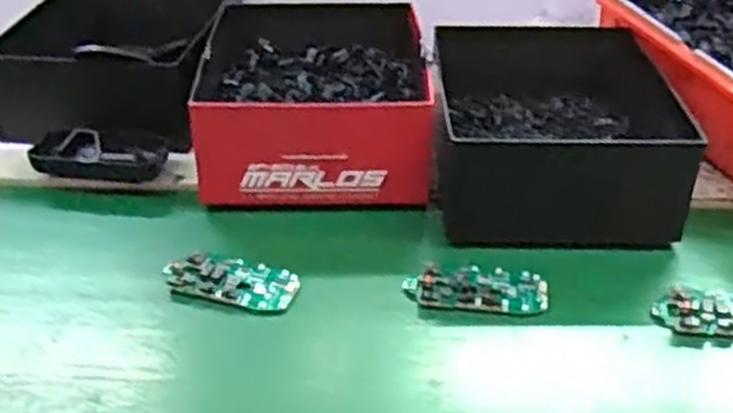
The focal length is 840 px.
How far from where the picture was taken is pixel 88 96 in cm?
83.1

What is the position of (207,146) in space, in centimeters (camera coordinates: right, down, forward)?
(-12.5, -4.7, 65.8)

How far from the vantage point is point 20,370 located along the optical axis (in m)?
0.541

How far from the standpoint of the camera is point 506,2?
924 millimetres

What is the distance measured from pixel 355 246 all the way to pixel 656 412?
251 millimetres

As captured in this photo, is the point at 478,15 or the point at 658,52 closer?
the point at 658,52

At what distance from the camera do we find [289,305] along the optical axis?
0.592 metres

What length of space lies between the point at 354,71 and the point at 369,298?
30.4cm

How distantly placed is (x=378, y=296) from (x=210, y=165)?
0.586ft

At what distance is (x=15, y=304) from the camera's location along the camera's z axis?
0.588 meters

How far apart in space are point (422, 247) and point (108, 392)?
0.259 meters

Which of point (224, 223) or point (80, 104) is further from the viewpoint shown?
point (80, 104)

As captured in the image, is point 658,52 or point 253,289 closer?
point 253,289

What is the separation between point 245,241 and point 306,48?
27.5 cm

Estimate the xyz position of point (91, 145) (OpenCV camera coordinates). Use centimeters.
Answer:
(-23.7, -5.3, 72.2)

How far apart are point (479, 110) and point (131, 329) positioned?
0.394 m

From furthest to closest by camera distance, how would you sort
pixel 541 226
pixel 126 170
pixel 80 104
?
1. pixel 80 104
2. pixel 126 170
3. pixel 541 226

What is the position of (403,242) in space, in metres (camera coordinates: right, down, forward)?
(0.029, 0.029, 0.659)

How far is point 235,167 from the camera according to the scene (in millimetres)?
669

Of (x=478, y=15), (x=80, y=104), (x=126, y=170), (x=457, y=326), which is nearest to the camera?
(x=457, y=326)

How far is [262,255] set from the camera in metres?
0.640

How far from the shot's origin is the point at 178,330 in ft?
1.890

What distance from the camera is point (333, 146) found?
0.658 m
